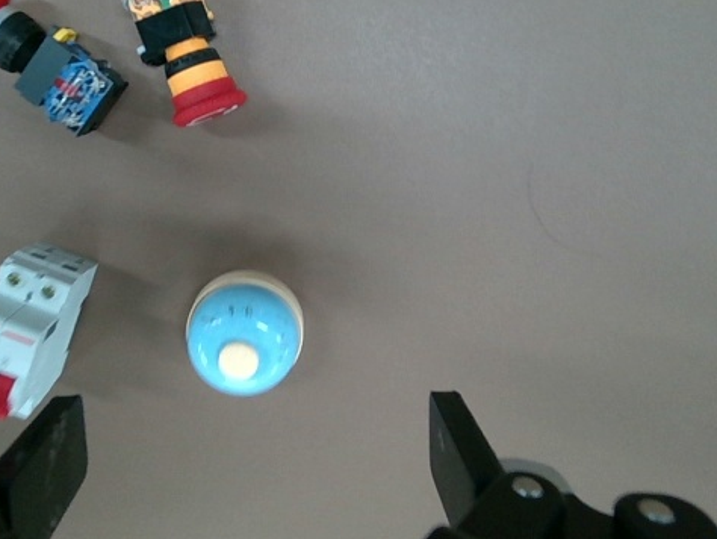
Put a dot at the midpoint of the white circuit breaker near (12,332) and the outer bell near (244,338): is the white circuit breaker near (12,332) to the dot's right or left?
=> left
An arm moving in from the image's left side grabs the first object it reaches horizontally. Which is it, the white circuit breaker near (12,332) or the outer bell near (244,338)?
=> the white circuit breaker
